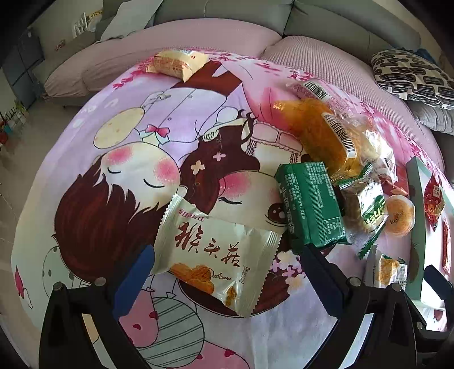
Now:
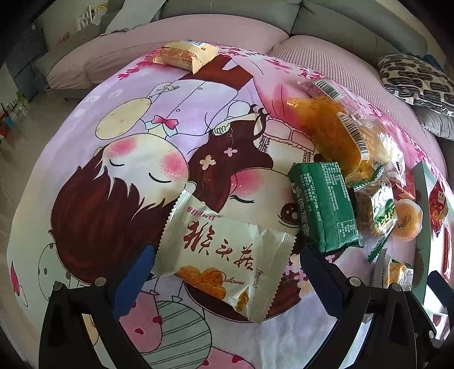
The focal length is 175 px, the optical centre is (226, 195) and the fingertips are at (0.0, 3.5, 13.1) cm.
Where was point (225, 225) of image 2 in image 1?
[213, 225]
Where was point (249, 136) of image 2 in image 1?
[237, 140]
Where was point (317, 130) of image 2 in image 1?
[304, 131]
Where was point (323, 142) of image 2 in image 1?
[310, 143]
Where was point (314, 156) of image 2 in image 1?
[302, 157]
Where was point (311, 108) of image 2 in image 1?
[298, 109]
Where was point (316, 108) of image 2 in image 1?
[303, 110]
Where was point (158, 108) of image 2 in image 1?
[151, 117]
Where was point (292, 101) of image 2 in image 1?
[279, 104]
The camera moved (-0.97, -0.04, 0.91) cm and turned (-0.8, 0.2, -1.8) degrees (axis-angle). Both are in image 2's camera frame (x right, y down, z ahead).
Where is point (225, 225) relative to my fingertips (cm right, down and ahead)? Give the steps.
In image 1: (213, 225)
Lens distortion: small
Corrected for the turn = (213, 225) rotated by (0.8, -0.2, 1.8) degrees = (212, 222)
Parallax in x = 212 - 225 = -13 px
Pixels from centre = 212 - 226 = -14 px
Depth = (focal length · move right - pixels from centre · move ahead) / parallax = (175 · (-0.97) - (-14) · 0.91) / (-13) = (-169.75 - (-12.74)) / (-13) = -157.01 / (-13) = 12.1 cm
Right of the camera = (x - centre x) · depth / focal length = (225 - 226) · 12.1 / 175 = -0.1 cm
Down from the camera = (y - centre y) · depth / focal length = (225 - 195) · 12.1 / 175 = 2.1 cm
Offset = (right, down, depth) - fingertips = (-0.1, 2.1, 12.1) - (0.0, 3.5, 13.1) = (-0.1, -1.4, -1.0) cm
Is that point where the fingertips would close? maybe
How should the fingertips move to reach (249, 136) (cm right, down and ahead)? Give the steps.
In image 1: (237, 140)
Lens distortion: small
Corrected for the turn = (237, 140) rotated by (0.8, -0.2, 1.8) degrees = (238, 138)
Parallax in x = 238 - 249 = -11 px
Pixels from centre = 238 - 226 = 12 px
Depth = (focal length · move right - pixels from centre · move ahead) / parallax = (175 · (-0.97) - 12 · 0.91) / (-11) = (-169.75 - 10.92) / (-11) = -180.67 / (-11) = 16.4 cm
Right of the camera ≈ 2.3 cm
Down from the camera ≈ -5.9 cm
Offset = (right, down, depth) - fingertips = (2.3, -5.9, 16.4) - (0.0, 3.5, 13.1) = (2.3, -9.4, 3.3) cm
Is that point where the fingertips would close? no
